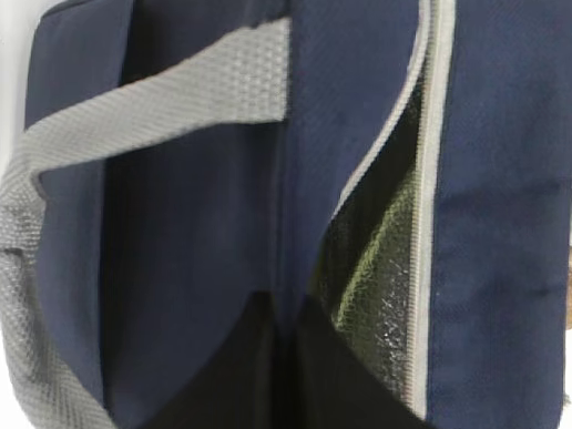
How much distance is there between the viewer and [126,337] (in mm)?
143

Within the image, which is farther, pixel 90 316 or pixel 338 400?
pixel 90 316

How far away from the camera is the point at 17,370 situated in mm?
135

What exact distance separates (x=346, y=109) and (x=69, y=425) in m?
0.10

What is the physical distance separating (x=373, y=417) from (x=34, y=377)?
96 millimetres

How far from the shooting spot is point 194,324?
5.31 inches

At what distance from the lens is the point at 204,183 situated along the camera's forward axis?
0.438 feet

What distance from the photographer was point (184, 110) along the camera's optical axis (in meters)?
0.12

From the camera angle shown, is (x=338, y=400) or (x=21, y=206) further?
(x=21, y=206)

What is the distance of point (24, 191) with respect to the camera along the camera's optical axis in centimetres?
14.3

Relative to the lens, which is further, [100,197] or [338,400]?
[100,197]

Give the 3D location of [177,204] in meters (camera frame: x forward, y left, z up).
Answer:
(0.138, 0.028, 0.003)

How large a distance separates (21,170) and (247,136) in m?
0.06

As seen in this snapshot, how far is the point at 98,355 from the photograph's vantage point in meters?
0.14

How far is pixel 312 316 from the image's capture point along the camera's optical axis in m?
0.11

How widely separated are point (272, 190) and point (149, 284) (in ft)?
0.16

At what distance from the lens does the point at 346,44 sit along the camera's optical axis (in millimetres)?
112

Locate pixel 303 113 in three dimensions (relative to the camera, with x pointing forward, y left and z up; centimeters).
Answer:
(10.9, -0.3, 2.0)

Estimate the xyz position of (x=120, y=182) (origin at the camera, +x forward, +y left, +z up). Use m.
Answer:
(0.141, 0.043, 0.008)
